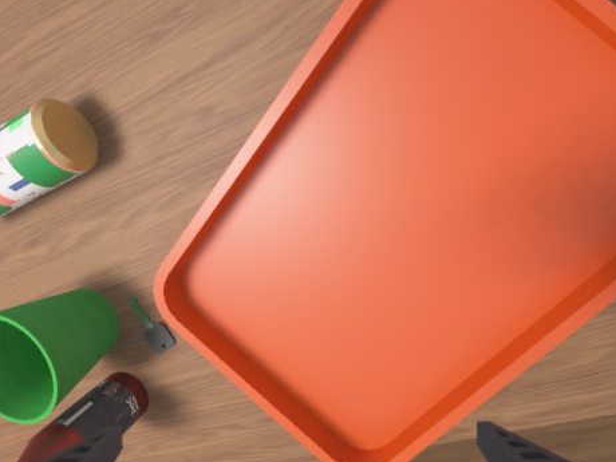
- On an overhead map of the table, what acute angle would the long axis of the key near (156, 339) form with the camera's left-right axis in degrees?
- About 55 degrees.
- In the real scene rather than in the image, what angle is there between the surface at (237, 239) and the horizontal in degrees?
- About 0 degrees.
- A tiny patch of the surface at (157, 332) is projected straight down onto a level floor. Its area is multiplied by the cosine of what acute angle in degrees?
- About 2 degrees.
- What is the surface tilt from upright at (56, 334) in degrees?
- About 9 degrees.
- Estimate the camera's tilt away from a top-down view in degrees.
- About 21 degrees.
